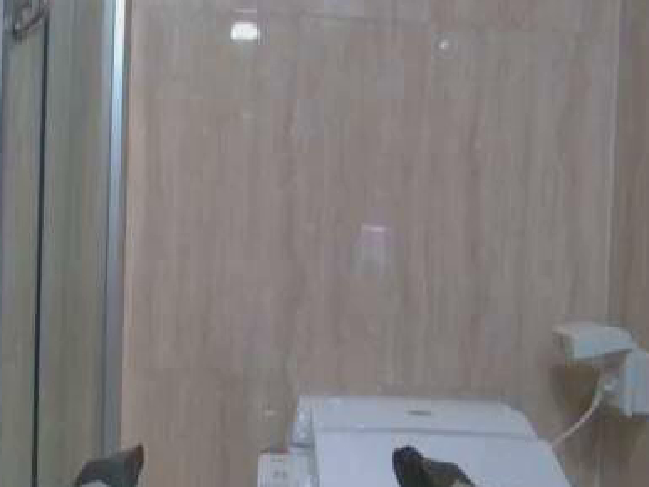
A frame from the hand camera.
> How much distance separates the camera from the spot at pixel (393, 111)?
It's about 1218 mm away.
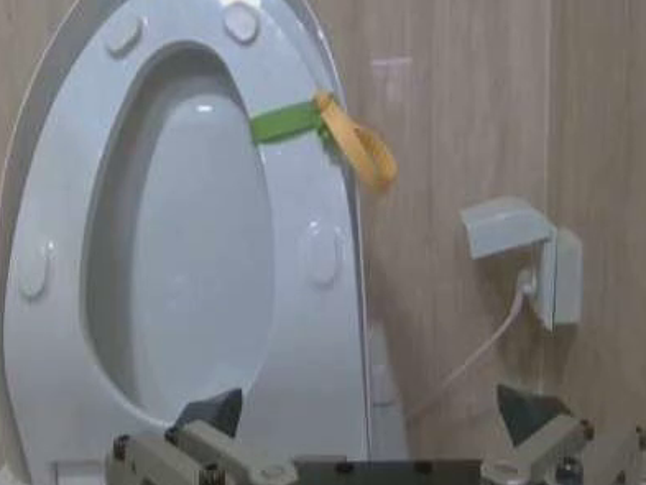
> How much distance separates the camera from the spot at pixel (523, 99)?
It's about 820 mm away.
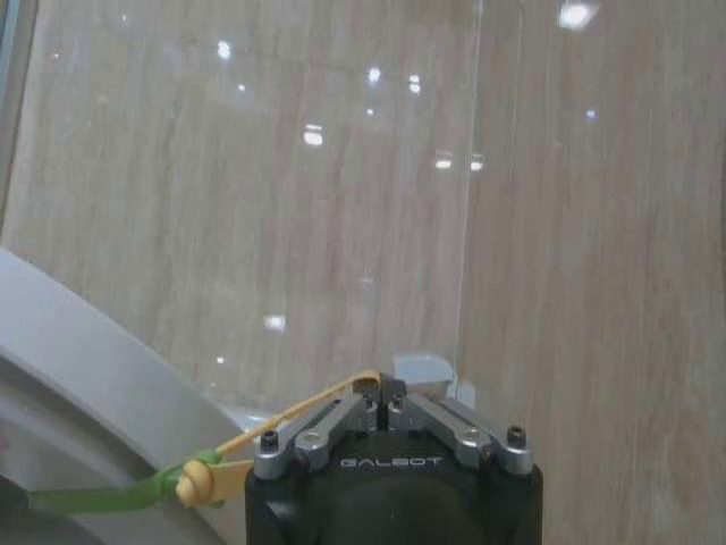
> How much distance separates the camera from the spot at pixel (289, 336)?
It's about 836 mm away.
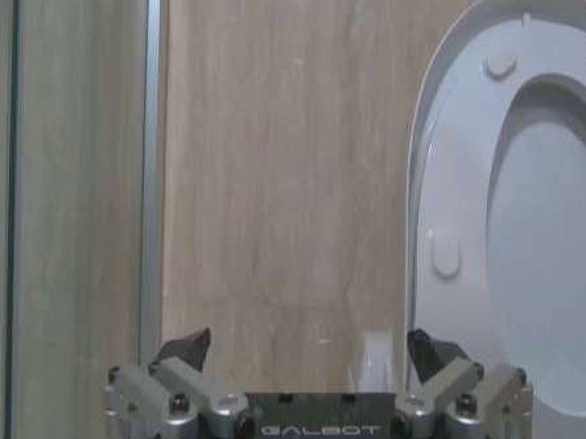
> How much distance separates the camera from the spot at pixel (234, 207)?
It's about 837 mm away.
